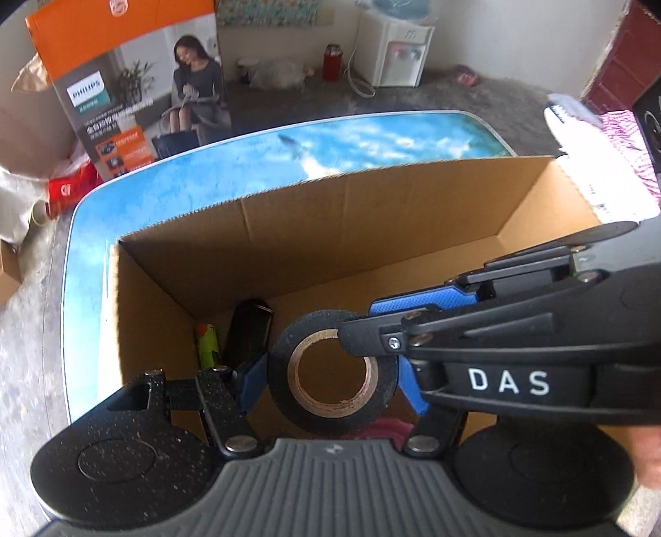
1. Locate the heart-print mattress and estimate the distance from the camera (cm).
I can't spot any heart-print mattress.
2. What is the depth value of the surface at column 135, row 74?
The surface at column 135, row 74 has a depth from the camera of 52.5 centimetres.
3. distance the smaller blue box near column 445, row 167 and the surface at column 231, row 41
I'd need a view that shows the smaller blue box, and this one doesn't.
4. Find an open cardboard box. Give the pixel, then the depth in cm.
column 372, row 231, 21.5 centimetres
